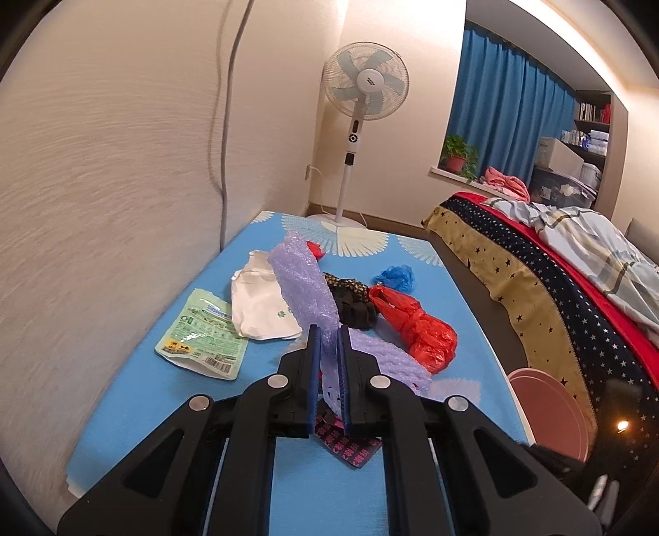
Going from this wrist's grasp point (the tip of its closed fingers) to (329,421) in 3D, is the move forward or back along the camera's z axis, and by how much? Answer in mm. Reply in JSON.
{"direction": "forward", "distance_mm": 59}

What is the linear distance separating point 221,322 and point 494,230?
2.705ft

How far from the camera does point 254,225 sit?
55.2 cm

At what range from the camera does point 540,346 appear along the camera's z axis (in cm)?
41.2

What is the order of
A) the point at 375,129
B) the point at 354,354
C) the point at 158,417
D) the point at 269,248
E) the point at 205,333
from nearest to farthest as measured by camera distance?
the point at 354,354 < the point at 158,417 < the point at 205,333 < the point at 269,248 < the point at 375,129

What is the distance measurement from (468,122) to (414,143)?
0.984 m

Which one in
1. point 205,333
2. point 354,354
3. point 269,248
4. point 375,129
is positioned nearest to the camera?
point 354,354

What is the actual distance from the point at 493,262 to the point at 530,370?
43.1 centimetres

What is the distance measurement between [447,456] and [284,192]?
91.9cm

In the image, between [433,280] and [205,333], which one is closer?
[205,333]

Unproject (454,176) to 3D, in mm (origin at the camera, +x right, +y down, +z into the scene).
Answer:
(835, -624, 1474)

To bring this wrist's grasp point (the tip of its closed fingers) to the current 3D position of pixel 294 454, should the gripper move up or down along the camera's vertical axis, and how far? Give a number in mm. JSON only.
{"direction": "down", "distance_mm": 126}

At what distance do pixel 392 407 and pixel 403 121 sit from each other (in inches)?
64.93

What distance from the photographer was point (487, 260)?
2.360 feet

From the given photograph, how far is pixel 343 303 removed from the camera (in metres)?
0.351

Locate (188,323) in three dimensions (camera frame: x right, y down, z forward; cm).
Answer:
(-17.1, 6.5, 26.8)

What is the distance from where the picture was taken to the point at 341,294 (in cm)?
37.0

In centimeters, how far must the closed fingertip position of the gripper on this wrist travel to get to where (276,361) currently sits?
16.4

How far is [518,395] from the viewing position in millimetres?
349

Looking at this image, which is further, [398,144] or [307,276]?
[398,144]

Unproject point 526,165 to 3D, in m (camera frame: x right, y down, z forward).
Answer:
(1.994, -1.049, 1.837)

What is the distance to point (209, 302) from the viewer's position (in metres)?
0.311

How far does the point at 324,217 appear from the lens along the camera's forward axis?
1522mm

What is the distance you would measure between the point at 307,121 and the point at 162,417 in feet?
3.624

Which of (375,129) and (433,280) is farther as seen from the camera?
(375,129)

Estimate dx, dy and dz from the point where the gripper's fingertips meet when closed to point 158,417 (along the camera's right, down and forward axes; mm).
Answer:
(-158, 102, 34)

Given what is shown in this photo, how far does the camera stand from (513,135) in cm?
173.0
